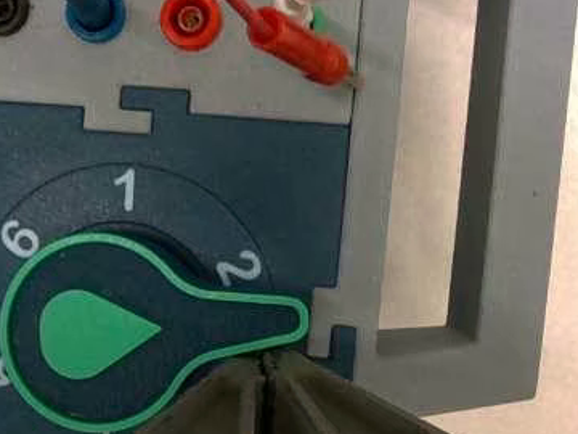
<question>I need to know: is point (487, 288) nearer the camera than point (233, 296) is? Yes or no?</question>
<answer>no</answer>
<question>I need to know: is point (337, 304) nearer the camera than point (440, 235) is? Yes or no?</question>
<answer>yes</answer>
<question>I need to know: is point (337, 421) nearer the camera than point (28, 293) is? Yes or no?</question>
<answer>yes</answer>
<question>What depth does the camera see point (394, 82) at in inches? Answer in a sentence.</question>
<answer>In camera coordinates, point (394, 82) has a depth of 6.3in.</answer>
